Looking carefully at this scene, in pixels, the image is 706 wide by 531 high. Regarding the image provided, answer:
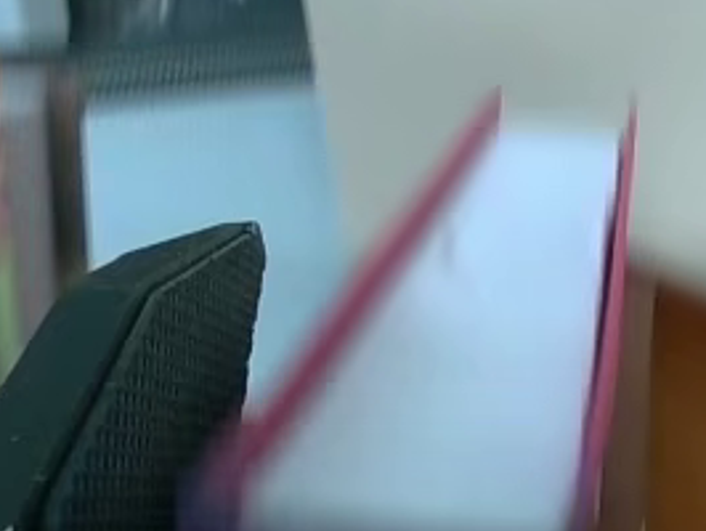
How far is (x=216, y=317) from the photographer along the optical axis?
0.096 meters

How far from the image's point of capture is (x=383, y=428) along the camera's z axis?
0.100 meters

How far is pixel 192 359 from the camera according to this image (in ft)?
0.294

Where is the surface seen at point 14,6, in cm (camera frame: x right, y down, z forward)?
(-23.0, -17.9, 73.7)

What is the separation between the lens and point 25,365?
0.078m

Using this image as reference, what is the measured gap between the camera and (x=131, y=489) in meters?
0.076

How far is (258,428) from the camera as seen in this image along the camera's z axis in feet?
0.317

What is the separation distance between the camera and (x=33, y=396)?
0.074 meters

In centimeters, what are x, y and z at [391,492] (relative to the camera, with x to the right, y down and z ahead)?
(0.3, 1.9, 8.9)

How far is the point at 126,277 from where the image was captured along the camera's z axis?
0.288 ft

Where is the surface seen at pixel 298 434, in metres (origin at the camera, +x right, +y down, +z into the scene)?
(-0.005, 0.015, 0.098)

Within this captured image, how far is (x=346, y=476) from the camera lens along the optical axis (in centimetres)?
9.1
